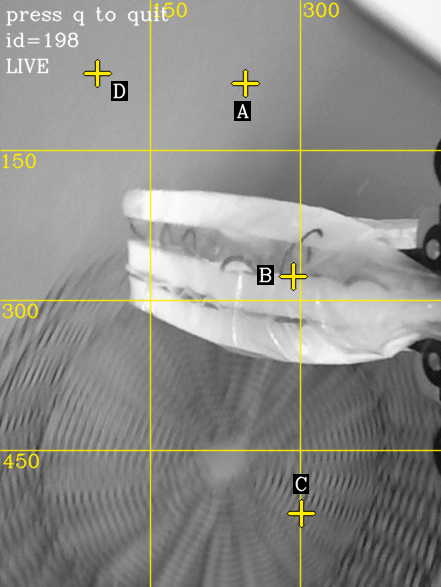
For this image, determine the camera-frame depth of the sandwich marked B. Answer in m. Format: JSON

{"value_m": 0.142}

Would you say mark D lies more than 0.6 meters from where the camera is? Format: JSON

{"value": false}

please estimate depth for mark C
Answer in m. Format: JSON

{"value_m": 0.330}

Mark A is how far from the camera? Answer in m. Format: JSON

{"value_m": 0.305}

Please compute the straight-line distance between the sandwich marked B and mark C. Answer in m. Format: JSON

{"value_m": 0.241}

